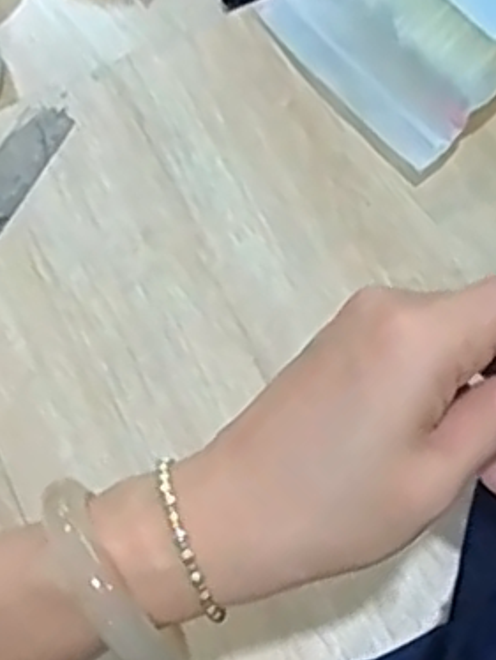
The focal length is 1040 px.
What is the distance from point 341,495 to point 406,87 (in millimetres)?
240

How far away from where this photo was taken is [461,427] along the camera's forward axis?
0.283m

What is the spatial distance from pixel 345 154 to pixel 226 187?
0.182ft

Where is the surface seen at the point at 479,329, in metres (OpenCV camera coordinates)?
(0.061, 0.000, 0.270)

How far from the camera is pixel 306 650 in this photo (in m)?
0.383

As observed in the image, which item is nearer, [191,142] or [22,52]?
[191,142]

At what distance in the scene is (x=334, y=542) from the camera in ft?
0.904

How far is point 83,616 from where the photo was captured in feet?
0.921

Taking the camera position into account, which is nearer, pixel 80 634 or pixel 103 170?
pixel 80 634

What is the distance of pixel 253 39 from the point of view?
0.504 meters

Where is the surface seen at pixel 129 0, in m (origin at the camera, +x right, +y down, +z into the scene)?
(-0.062, -0.174, 0.580)

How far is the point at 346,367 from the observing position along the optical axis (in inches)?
10.80

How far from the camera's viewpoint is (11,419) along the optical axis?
1.423ft

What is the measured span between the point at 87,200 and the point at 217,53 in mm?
97

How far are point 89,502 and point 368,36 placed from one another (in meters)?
0.260

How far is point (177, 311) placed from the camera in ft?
1.468

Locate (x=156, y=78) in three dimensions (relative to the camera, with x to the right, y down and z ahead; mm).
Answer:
(-42, -116, 501)

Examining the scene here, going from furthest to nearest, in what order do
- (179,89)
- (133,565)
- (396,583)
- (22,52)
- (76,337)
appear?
(22,52) > (179,89) > (76,337) > (396,583) > (133,565)

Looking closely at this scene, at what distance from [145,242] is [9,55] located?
0.171 meters

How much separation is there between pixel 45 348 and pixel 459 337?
0.228 m

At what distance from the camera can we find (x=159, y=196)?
1.547 ft

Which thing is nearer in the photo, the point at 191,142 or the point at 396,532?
the point at 396,532

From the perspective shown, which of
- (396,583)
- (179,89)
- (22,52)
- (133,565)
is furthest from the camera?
(22,52)
